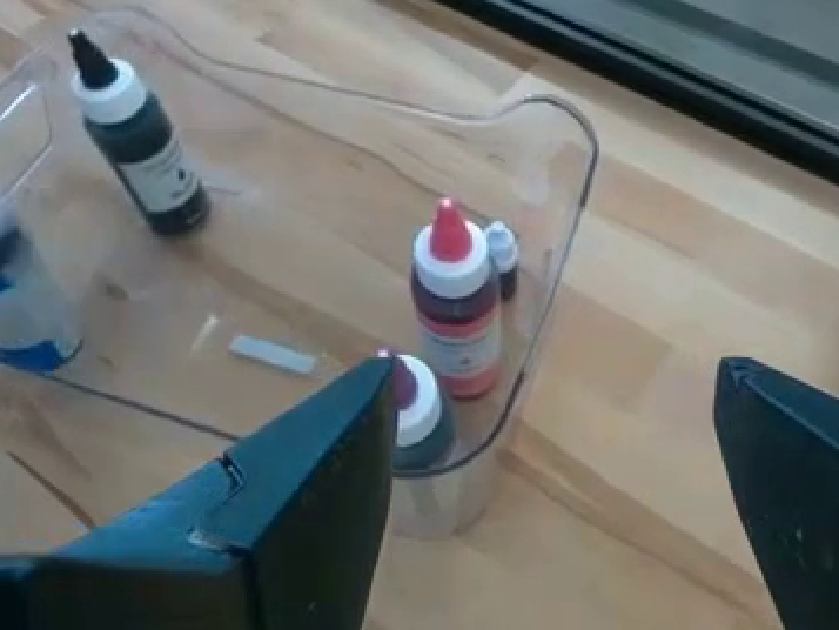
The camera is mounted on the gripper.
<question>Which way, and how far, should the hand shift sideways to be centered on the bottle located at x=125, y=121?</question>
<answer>That's 18.2 cm left.</answer>
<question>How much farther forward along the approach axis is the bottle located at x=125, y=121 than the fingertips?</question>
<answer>Around 25.3 cm forward.</answer>
